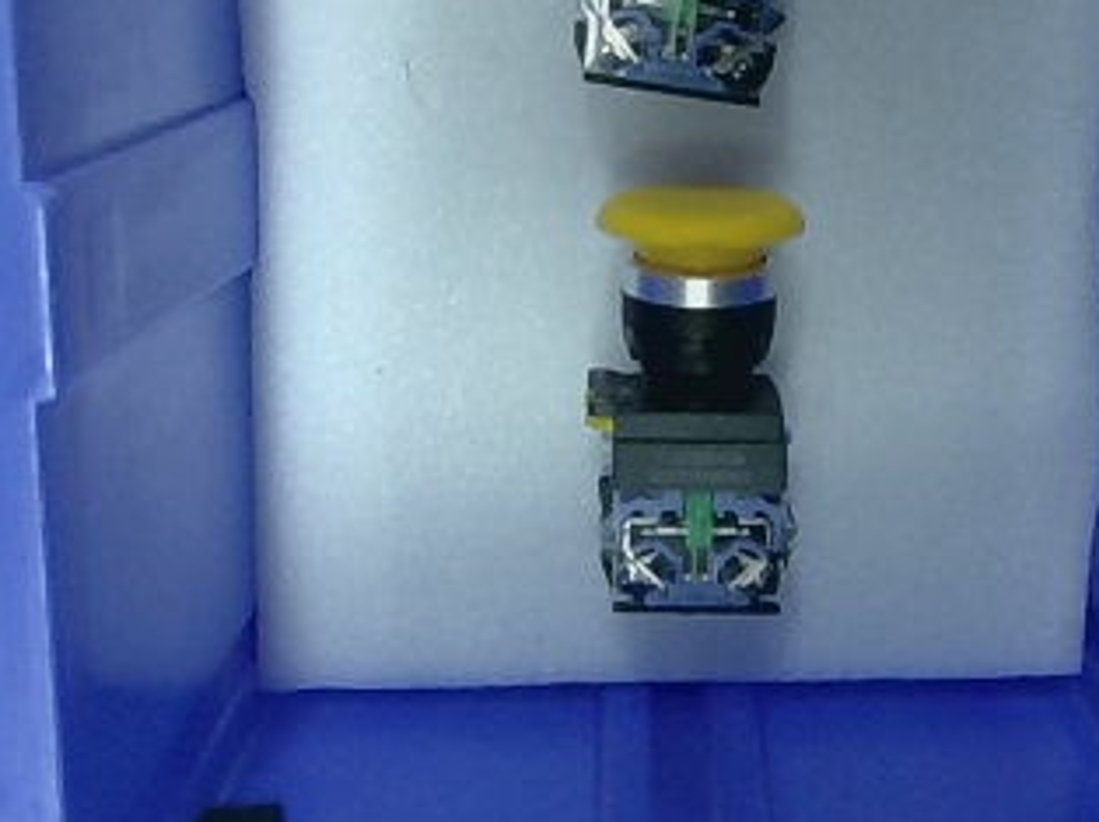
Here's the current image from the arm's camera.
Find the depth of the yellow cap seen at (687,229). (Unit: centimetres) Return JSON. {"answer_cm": 29.6}
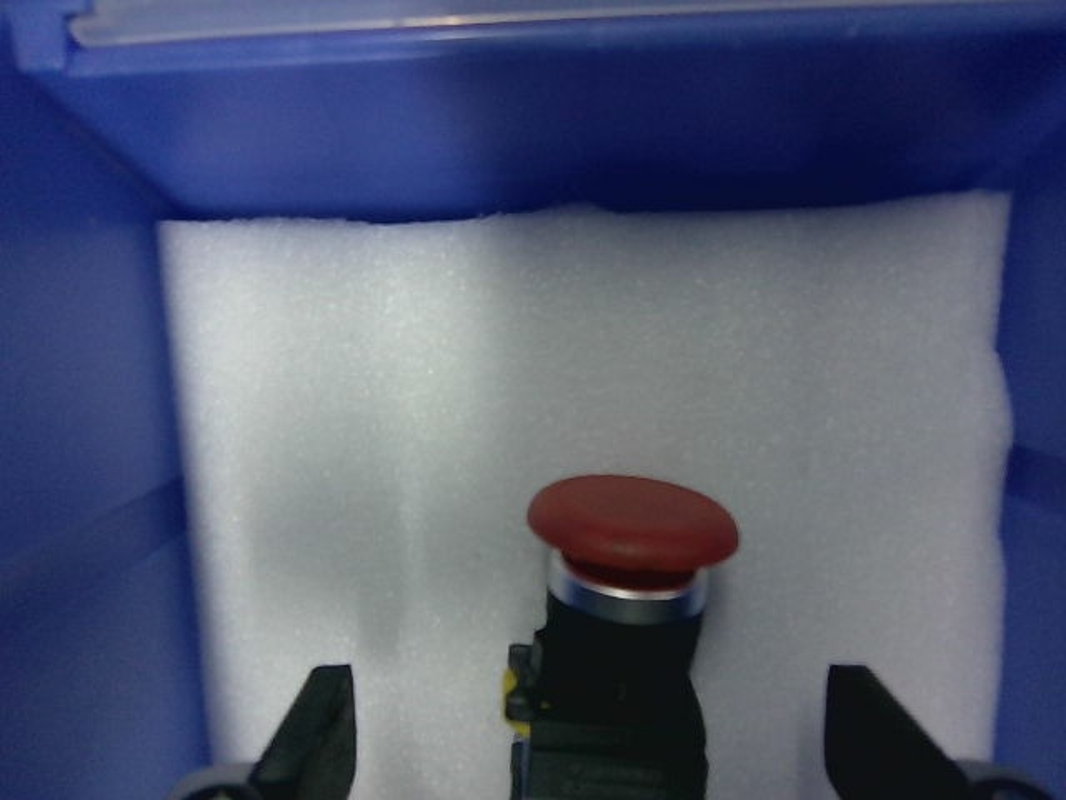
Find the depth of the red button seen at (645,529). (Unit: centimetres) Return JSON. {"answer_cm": 16.0}
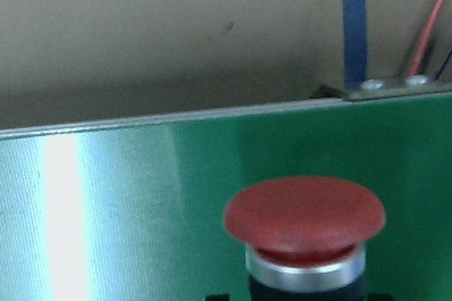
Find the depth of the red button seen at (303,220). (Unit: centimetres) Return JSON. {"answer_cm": 13.3}
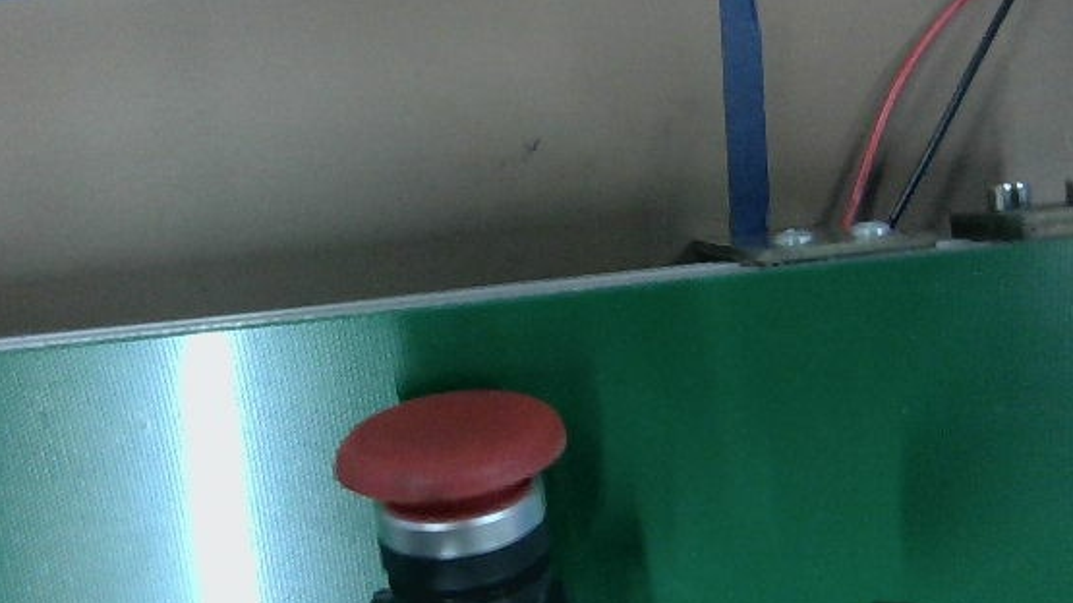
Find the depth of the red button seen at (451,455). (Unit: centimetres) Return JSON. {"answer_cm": 14.8}
